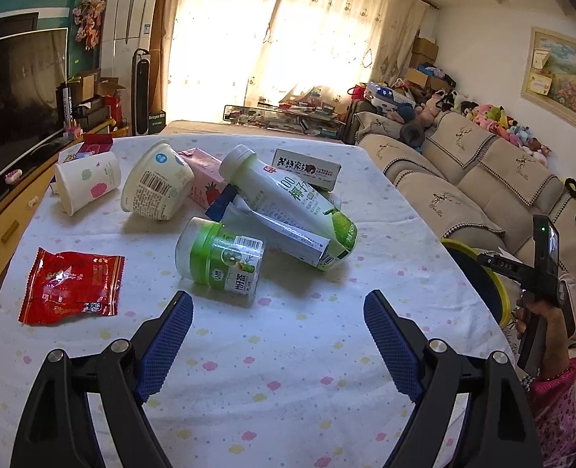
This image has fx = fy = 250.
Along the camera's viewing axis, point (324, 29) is 1979 mm out.
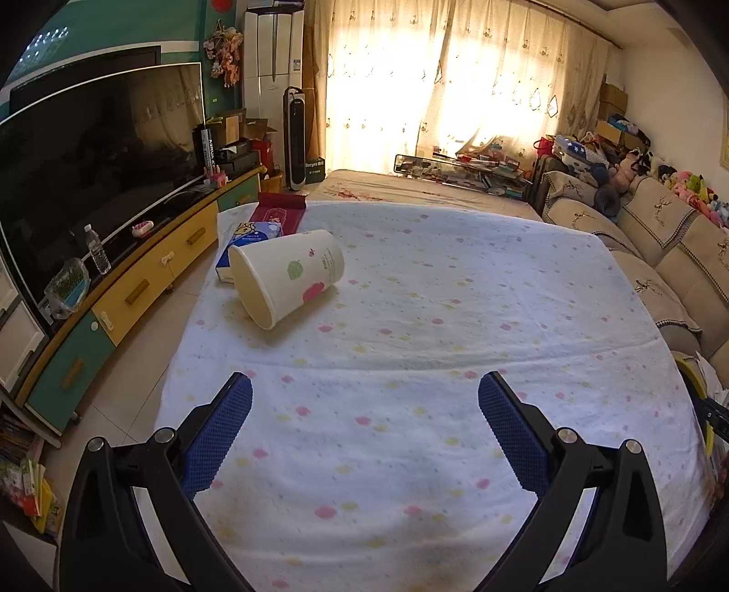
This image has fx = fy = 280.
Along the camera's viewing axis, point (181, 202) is 1268 mm out.
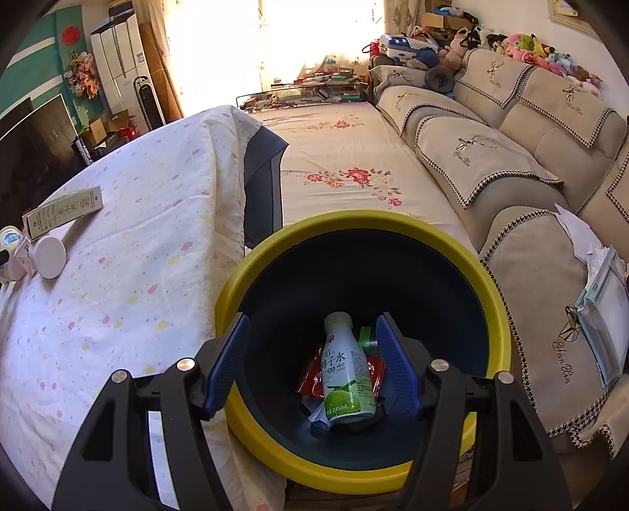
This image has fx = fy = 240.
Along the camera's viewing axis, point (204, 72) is 1831 mm out.
